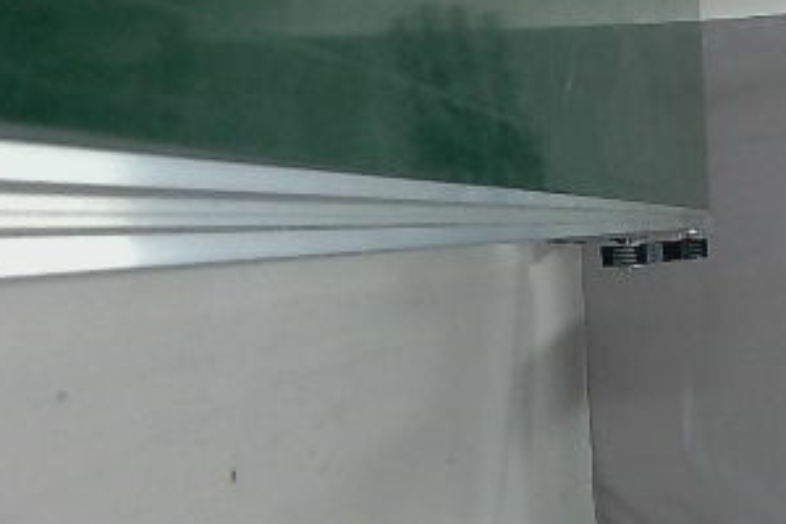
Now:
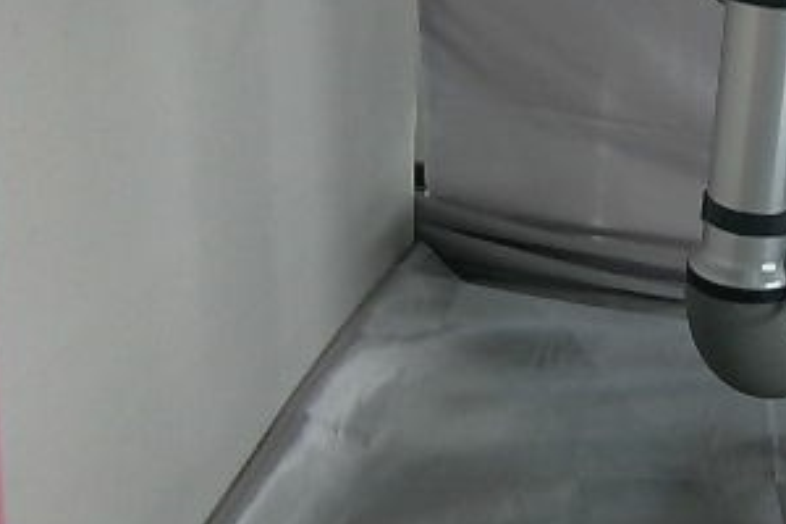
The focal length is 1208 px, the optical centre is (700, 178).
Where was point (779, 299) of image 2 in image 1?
out of view
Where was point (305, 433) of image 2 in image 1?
out of view
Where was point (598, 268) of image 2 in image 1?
out of view
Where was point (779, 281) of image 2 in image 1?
out of view
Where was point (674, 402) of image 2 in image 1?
out of view
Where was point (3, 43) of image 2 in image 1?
out of view
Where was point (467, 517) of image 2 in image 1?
out of view
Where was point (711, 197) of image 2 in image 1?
out of view
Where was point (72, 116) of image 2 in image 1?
out of view
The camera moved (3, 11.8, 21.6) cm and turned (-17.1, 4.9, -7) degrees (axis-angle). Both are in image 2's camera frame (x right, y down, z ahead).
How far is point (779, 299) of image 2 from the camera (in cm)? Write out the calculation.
Match in image 1: out of view, so can't triangulate
Estimated depth ≈ 97.8 cm
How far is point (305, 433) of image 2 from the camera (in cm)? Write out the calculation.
Match in image 1: out of view, so can't triangulate
Estimated depth ≈ 105.0 cm
